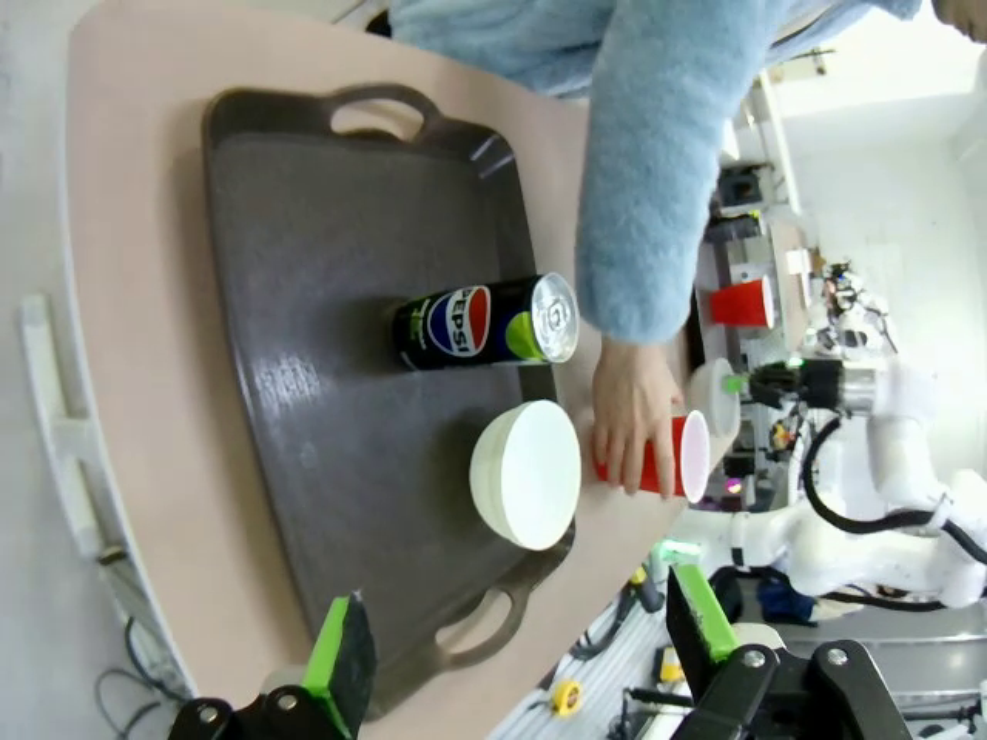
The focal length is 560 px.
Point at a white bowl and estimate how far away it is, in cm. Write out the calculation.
Location: (528, 474)
Endpoints: (525, 403), (525, 549)
Size in the image = 549 - 403 = 146 px
Actual size: about 10.6 cm
Depth = focal length * actual size / size in the image = 560 * 10.6 / 146 = 40.7 cm
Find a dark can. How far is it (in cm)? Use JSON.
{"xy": [480, 319], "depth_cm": 31.4}
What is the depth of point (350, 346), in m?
0.341
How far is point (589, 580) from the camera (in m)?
0.586
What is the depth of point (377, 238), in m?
0.363
